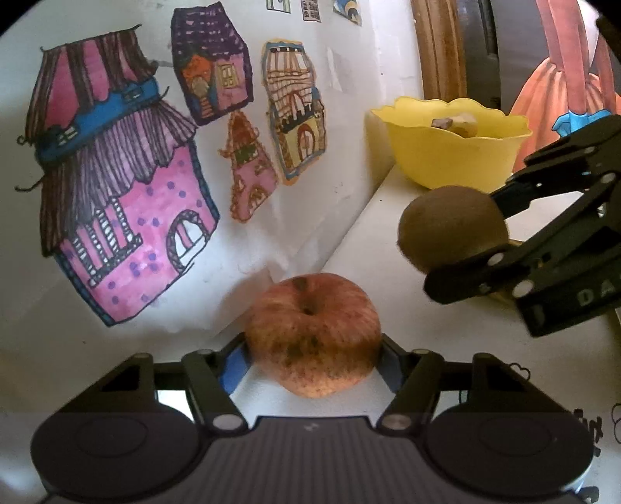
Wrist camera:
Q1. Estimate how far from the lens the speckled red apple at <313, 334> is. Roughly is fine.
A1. In camera coordinates, the speckled red apple at <313, 334> has a depth of 11 centimeters.

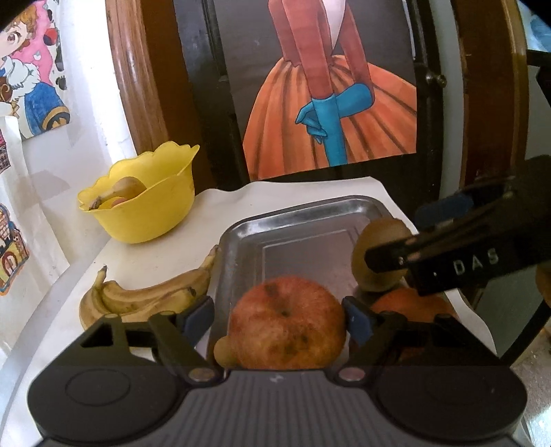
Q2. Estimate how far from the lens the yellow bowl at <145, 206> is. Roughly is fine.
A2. In camera coordinates, the yellow bowl at <145, 206> has a depth of 30 centimeters.

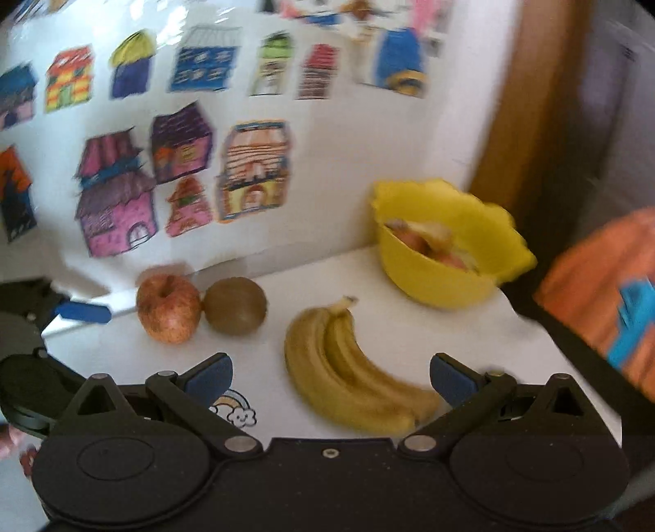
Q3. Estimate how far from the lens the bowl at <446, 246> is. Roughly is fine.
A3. In camera coordinates, the bowl at <446, 246> has a depth of 33 centimeters.

